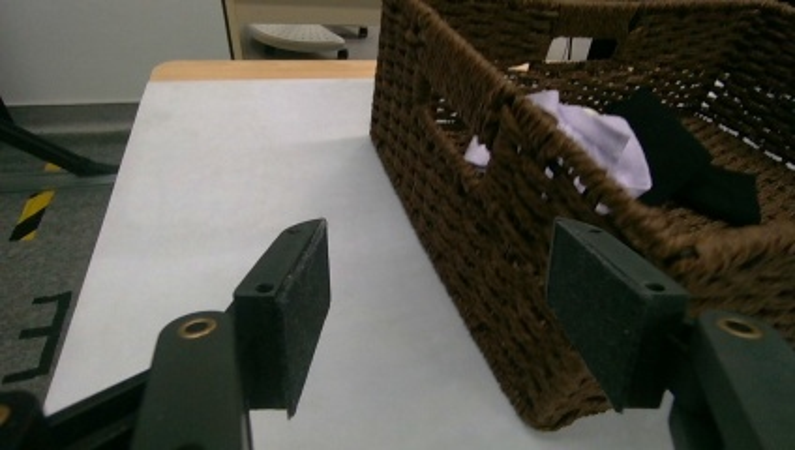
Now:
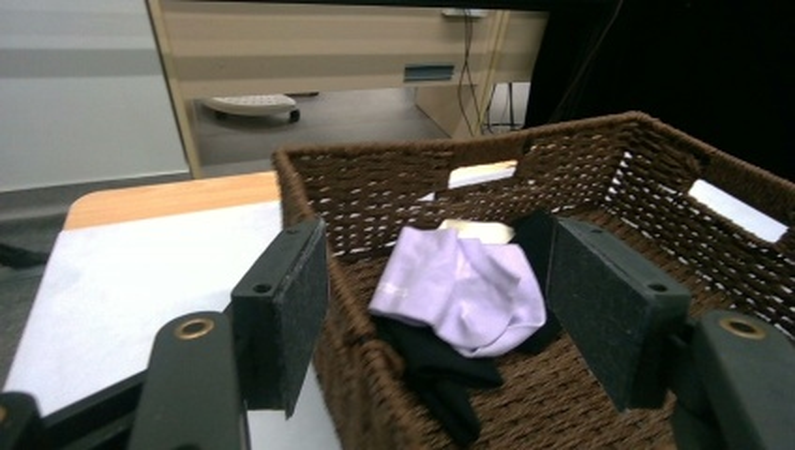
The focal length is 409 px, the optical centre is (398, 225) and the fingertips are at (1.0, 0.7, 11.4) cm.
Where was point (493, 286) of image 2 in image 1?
[596, 147]
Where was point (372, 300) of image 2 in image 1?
[466, 152]
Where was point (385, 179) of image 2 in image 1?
[484, 35]
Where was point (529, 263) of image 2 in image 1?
[634, 134]
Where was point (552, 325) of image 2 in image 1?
[656, 190]
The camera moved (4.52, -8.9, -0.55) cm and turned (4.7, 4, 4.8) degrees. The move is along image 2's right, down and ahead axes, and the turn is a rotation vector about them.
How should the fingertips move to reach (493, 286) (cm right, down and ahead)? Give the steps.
Same point in image 1: (596, 147)
Lens distortion: small
With the camera's turn undone = (596, 147) rotated by (-4.7, -4, -4.8) degrees = (554, 169)
Shift in y = 169 − 286 = -117 px
Pixels from centre = 169 − 225 = -56 px
Depth = (focal length × move down − pixels from centre × move ahead) ÷ shift = (409 × (-8.9) − (-56) × (-0.55)) ÷ (-117) = (-3640.1 − 30.8) ÷ (-117) = -3670.9 ÷ (-117) = 31.4 cm
Right of the camera = (x − centre x) × depth ÷ focal length = (493 − 398) × 31.4 ÷ 409 = 7.3 cm
Down from the camera = (y − centre y) × depth ÷ focal length = (286 − 225) × 31.4 ÷ 409 = 4.7 cm
From the fingertips = (right, down, depth) − fingertips = (7.3, 4.7, 31.4) − (1.0, 0.7, 11.4) = (6.3, 4.0, 20.0) cm
Would closing now pinch that exact spot? no
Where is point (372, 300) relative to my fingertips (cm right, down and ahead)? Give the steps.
Same point in image 1: (466, 152)
Lens distortion: small
With the camera's turn undone = (466, 152) rotated by (-4.7, -4, -4.8) degrees = (432, 183)
Shift in y = 183 − 300 = -117 px
Pixels from centre = 183 − 225 = -42 px
Depth = (focal length × move down − pixels from centre × move ahead) ÷ shift = (409 × (-8.9) − (-42) × (-0.55)) ÷ (-117) = (-3640.1 − 23.1) ÷ (-117) = -3663.2 ÷ (-117) = 31.3 cm
Right of the camera = (x − centre x) × depth ÷ focal length = (372 − 398) × 31.3 ÷ 409 = -2.0 cm
Down from the camera = (y − centre y) × depth ÷ focal length = (300 − 225) × 31.3 ÷ 409 = 5.7 cm
From the fingertips = (right, down, depth) − fingertips = (-2.0, 5.7, 31.3) − (1.0, 0.7, 11.4) = (-3.0, 5.0, 19.9) cm
Would closing now pinch that exact spot? no
